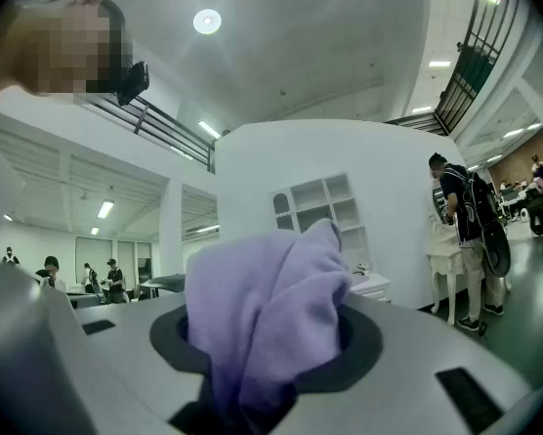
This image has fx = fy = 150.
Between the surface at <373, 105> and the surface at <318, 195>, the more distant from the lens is the surface at <373, 105>.
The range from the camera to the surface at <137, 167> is 1.42 metres.
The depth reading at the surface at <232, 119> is 4.97 metres.
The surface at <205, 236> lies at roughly 6.51 metres from the camera.
